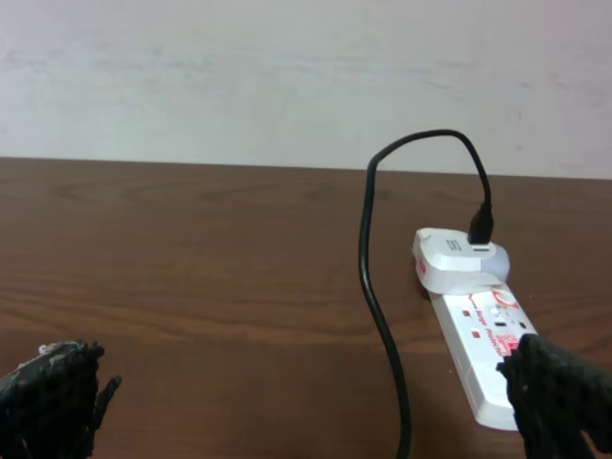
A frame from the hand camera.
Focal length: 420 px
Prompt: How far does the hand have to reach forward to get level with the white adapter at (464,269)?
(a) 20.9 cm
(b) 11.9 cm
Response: (a) 20.9 cm

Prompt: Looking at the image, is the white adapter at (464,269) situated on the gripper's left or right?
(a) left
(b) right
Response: (b) right

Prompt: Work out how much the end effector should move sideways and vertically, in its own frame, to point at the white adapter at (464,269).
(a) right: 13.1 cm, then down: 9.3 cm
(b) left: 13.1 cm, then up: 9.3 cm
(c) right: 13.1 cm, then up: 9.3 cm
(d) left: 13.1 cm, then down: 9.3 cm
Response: (a) right: 13.1 cm, then down: 9.3 cm

